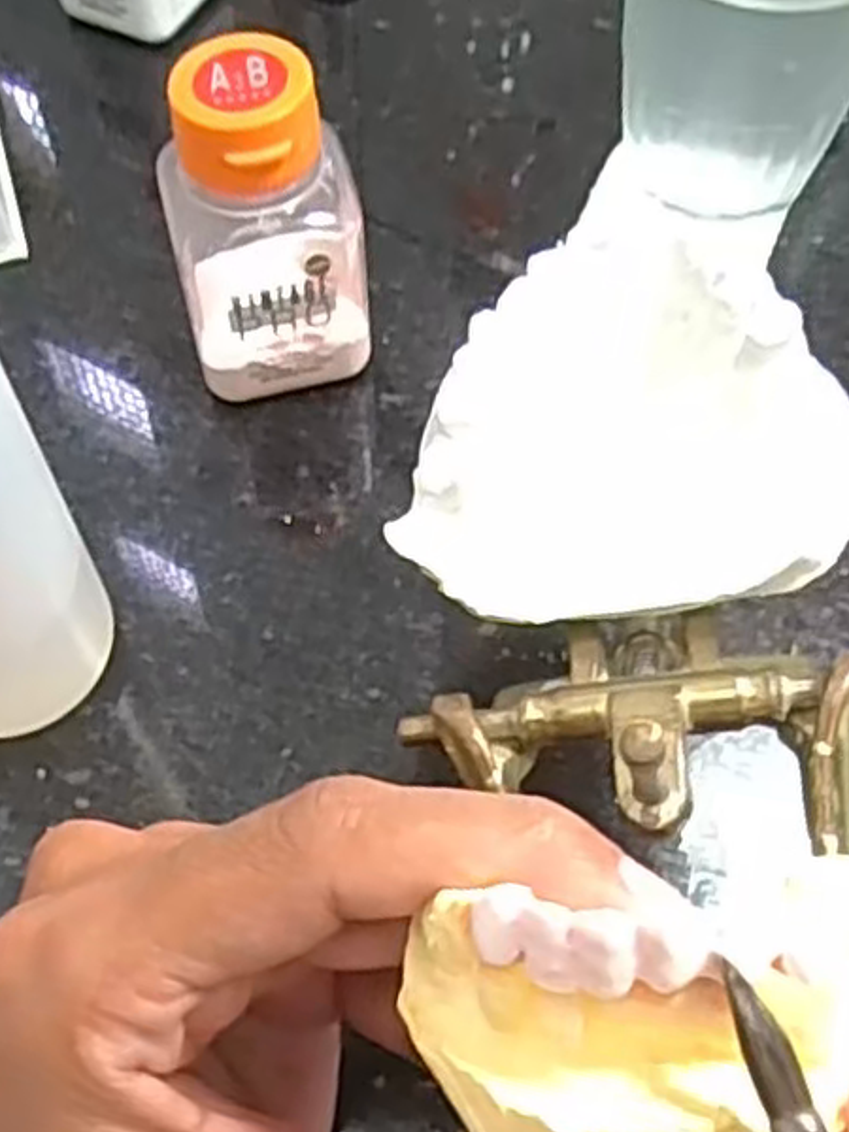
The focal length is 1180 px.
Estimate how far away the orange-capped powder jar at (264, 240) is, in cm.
26.5
